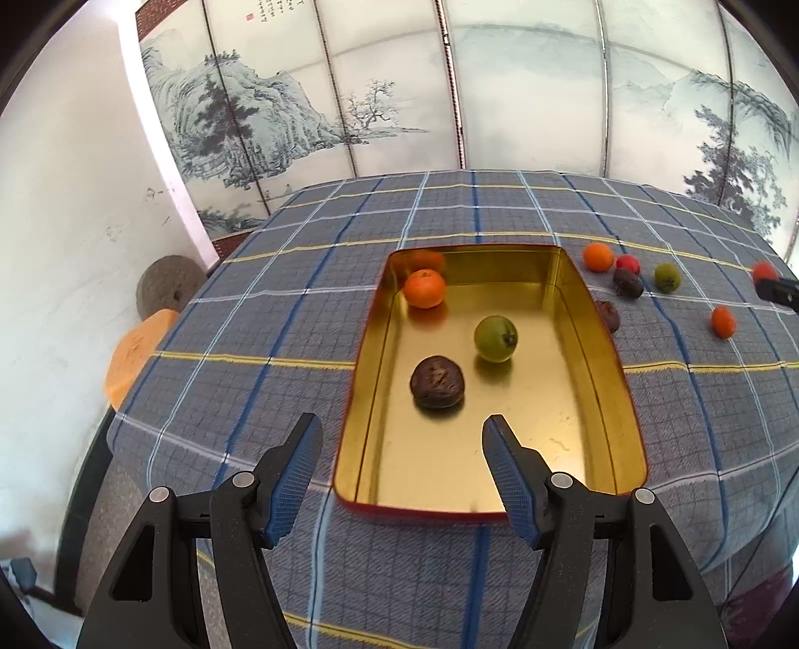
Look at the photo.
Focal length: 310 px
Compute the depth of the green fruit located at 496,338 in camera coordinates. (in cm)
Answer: The camera is 22.2 centimetres from the green fruit located at 496,338.
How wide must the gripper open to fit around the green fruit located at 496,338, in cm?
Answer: Close to 3.4 centimetres.
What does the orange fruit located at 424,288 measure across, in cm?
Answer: Best guess: 4.0 centimetres.
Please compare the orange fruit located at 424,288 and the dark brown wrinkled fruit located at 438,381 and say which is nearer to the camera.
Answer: The dark brown wrinkled fruit is nearer the lens.
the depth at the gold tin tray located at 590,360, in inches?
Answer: Close to 8.4 inches.
